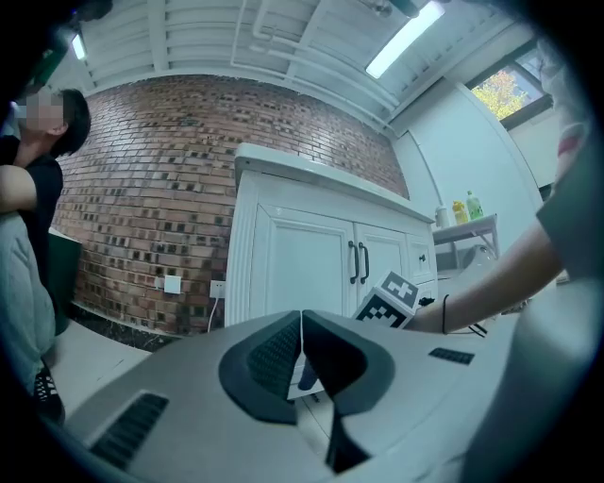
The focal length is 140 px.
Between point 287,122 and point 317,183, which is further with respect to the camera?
point 287,122

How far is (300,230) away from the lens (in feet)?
1.20

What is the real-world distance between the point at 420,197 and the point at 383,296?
2.03 metres

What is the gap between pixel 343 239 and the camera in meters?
0.41

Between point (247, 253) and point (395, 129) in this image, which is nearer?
point (247, 253)

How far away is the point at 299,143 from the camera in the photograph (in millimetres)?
1067

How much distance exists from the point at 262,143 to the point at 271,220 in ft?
3.02

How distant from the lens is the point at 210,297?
64.3cm

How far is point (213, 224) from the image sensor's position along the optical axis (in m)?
0.72

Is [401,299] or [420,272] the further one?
[420,272]

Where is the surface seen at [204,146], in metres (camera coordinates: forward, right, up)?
(0.764, -0.657, 0.633)

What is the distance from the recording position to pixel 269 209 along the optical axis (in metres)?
0.34

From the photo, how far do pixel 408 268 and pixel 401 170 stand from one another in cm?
194.3

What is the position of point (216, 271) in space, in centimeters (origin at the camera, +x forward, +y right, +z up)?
(68.2, -44.3, -17.1)

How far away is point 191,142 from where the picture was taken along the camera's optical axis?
2.399ft

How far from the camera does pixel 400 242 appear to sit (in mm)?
513

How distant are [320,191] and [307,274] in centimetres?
24.3

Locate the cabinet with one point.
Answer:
(302, 259)
